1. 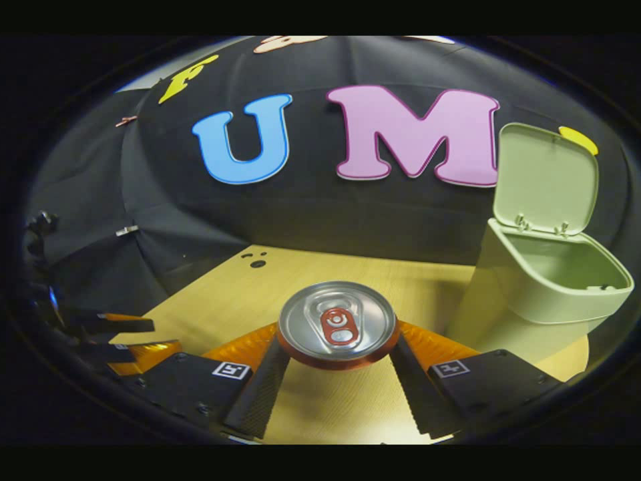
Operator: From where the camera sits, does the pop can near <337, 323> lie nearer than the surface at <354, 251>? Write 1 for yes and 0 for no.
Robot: 1
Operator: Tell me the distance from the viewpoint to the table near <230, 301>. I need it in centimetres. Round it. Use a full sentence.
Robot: The distance from the camera to the table near <230, 301> is 56 centimetres.
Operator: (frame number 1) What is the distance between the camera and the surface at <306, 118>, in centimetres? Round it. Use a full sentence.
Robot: From where the picture was taken, the surface at <306, 118> is about 40 centimetres away.
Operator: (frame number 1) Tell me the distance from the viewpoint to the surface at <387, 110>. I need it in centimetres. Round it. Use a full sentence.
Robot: Along the camera's viewing axis, the surface at <387, 110> is 33 centimetres out.
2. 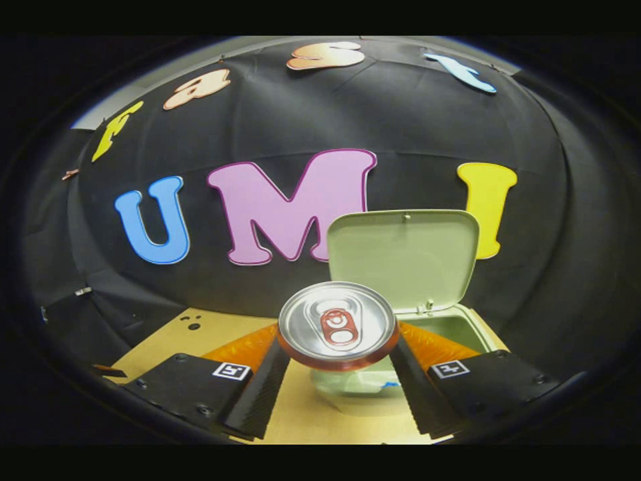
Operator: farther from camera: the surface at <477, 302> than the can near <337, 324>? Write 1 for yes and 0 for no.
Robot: 1
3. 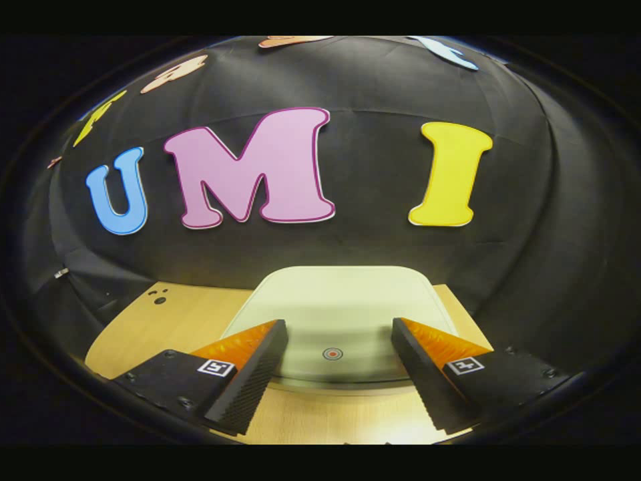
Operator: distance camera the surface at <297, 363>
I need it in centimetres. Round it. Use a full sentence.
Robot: The camera sees the surface at <297, 363> at a depth of 14 centimetres.
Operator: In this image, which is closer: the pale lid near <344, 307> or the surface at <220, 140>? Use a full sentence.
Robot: The nearer to the camera, of the pale lid near <344, 307> and the surface at <220, 140>, is the pale lid near <344, 307>.
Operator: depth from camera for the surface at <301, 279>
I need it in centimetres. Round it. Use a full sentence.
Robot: Looking through the camera, the surface at <301, 279> is about 27 centimetres away.
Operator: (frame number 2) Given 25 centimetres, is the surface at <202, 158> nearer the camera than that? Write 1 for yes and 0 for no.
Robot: 0
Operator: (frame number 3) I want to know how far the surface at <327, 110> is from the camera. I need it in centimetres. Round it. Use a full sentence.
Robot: In camera coordinates, the surface at <327, 110> has a depth of 32 centimetres.
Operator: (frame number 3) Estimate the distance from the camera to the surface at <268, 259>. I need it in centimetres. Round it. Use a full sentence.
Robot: The image puts the surface at <268, 259> at a depth of 54 centimetres.
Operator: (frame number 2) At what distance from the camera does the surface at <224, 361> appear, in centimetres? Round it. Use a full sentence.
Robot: Relative to the camera, the surface at <224, 361> sits at a depth of 8 centimetres.
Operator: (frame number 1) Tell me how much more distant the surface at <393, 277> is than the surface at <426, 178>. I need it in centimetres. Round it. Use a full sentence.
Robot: Depth-wise, the surface at <393, 277> exceeds the surface at <426, 178> by 17 centimetres.
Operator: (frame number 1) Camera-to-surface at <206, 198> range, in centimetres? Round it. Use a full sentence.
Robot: The camera is separated from the surface at <206, 198> by 59 centimetres.
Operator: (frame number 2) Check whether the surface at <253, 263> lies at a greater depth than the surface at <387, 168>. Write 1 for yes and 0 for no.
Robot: 1
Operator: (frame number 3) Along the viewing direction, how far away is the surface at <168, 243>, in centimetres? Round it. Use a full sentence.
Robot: The distance from the camera to the surface at <168, 243> is 51 centimetres.
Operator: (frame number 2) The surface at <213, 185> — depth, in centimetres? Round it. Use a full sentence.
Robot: The range from the camera to the surface at <213, 185> is 43 centimetres.
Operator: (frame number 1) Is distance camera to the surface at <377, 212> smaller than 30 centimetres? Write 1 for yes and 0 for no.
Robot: 0
